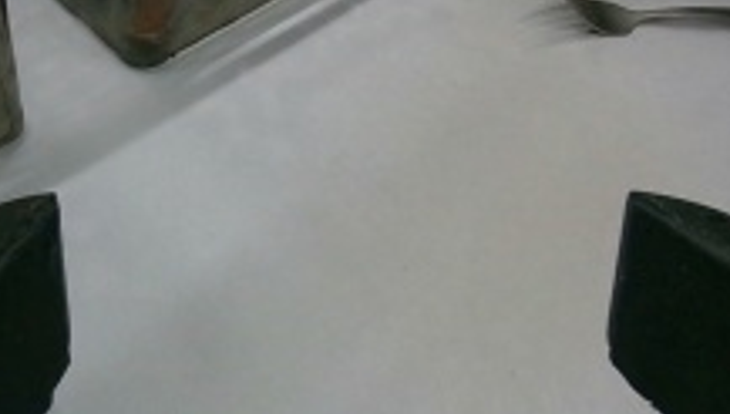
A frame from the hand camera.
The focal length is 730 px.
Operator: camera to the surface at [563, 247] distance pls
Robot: 27.0 cm.
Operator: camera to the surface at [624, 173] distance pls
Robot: 29.8 cm.
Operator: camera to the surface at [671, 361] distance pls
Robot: 9.0 cm.
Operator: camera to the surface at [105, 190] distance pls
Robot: 23.4 cm.
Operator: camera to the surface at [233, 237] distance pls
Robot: 23.6 cm.
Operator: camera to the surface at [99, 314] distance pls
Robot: 21.0 cm.
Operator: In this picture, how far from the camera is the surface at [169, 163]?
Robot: 24.6 cm.
